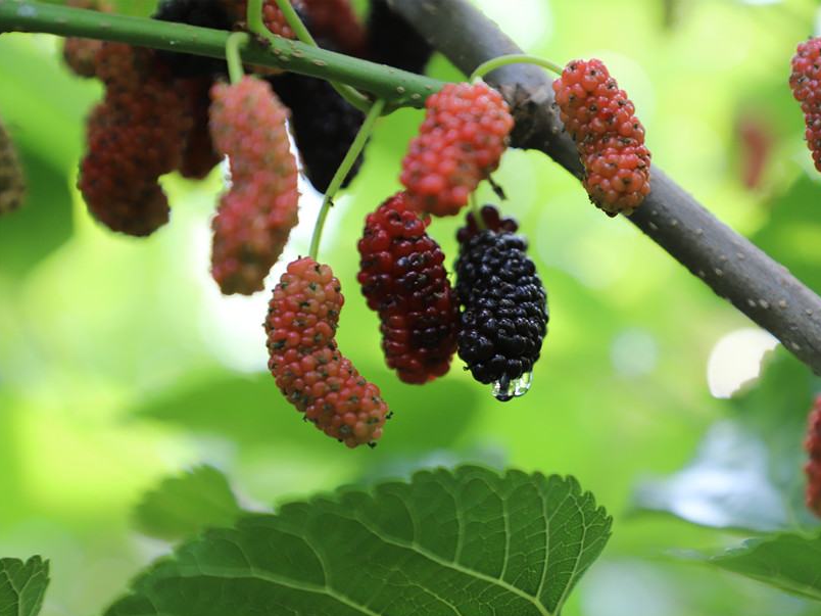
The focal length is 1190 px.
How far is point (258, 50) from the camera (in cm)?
16.9
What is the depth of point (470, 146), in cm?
15.0
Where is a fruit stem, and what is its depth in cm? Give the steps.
Pixel: (343, 174)
Endpoints: (307, 253), (379, 99)
Apparent span = √((379 - 307)² + (253 - 99)²) = 170 px
Physical span ≈ 2.4 cm
Depth = focal length · physical span / apparent span = 1190 · 2.4 / 170 = 16.8 cm
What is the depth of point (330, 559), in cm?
17.5
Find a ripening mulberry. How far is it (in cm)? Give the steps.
Pixel: (250, 184)
Endpoints: (250, 77), (250, 292)
Apparent span = 292 - 77 = 215 px
Physical span ≈ 2.6 cm
Depth = focal length · physical span / apparent span = 1190 · 2.6 / 215 = 14.4 cm
